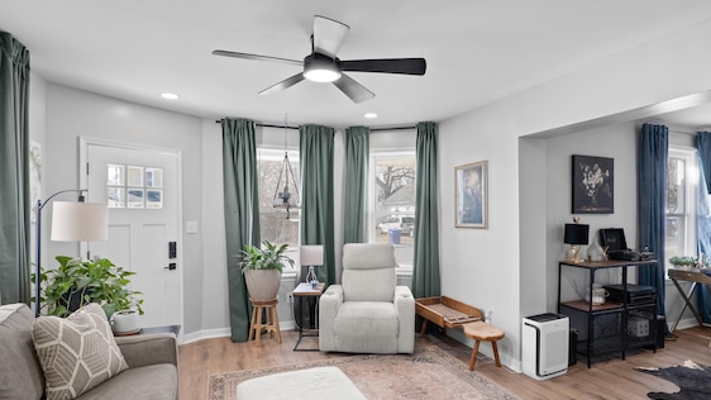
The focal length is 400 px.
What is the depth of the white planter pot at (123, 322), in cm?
287.9
